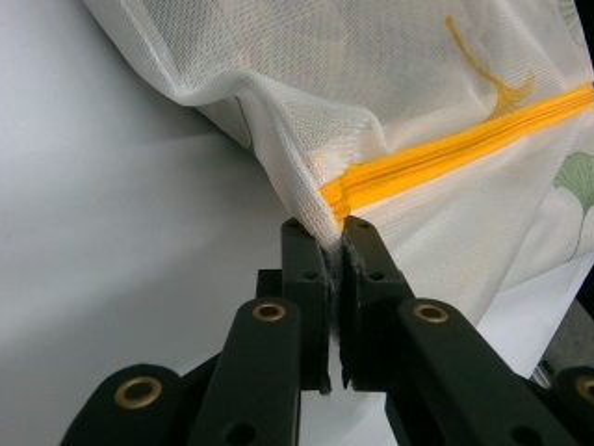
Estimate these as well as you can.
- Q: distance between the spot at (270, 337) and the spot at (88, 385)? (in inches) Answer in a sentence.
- That's roughly 2.9 inches.
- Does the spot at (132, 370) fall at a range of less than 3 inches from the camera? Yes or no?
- Yes
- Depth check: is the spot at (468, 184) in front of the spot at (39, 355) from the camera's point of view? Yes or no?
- No
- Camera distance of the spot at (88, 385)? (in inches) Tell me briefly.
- Estimated at 4.3 inches.
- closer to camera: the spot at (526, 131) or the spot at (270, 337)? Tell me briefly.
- The spot at (270, 337), by the look of it.
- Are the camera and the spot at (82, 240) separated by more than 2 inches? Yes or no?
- Yes
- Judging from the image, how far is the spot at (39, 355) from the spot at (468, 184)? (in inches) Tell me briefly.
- 6.5 inches
